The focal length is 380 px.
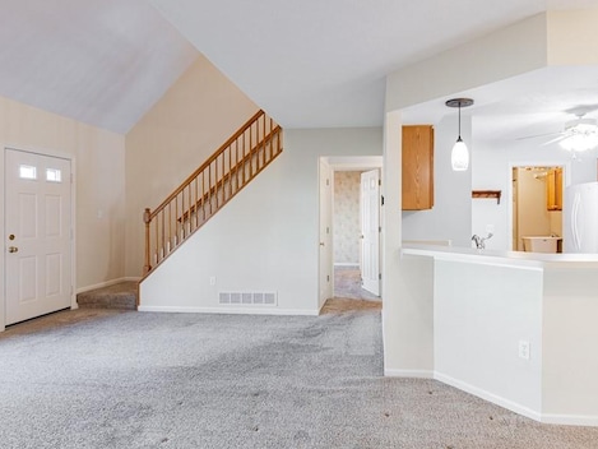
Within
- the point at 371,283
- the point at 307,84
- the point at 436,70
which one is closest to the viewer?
the point at 436,70

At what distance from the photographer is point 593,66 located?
1982mm

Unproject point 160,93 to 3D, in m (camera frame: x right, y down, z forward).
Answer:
(-2.24, -2.15, 6.59)

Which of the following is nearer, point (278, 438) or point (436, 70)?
point (278, 438)

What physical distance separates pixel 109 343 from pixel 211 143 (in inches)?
141

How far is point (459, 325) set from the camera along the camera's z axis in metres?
2.78

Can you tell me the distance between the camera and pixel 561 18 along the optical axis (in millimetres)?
1980

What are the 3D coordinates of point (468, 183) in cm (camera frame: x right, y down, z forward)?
(174, -43, 377)

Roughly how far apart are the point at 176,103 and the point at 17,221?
2951 mm

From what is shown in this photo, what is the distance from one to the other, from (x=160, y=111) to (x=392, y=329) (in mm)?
5507

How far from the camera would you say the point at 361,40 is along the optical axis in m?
2.40

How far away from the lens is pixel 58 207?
5.47 metres

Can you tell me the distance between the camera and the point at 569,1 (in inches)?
73.7

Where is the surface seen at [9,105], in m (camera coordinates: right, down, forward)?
(-3.24, -1.35, 4.75)

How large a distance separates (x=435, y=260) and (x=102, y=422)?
8.19 feet

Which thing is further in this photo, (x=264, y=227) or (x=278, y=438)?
(x=264, y=227)

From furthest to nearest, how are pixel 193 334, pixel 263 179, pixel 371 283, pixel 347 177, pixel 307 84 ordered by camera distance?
pixel 347 177, pixel 371 283, pixel 263 179, pixel 193 334, pixel 307 84

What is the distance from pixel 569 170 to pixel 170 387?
5396 millimetres

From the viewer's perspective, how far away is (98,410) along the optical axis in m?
2.70

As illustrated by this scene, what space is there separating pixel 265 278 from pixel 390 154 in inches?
111

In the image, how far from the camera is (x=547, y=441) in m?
2.03

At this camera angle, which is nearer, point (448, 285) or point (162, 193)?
point (448, 285)

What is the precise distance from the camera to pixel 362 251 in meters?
7.01
